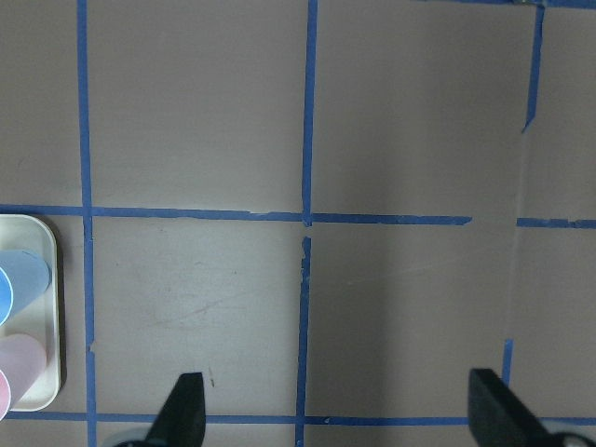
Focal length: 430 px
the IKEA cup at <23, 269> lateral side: left
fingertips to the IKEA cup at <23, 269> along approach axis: 25.8 centimetres
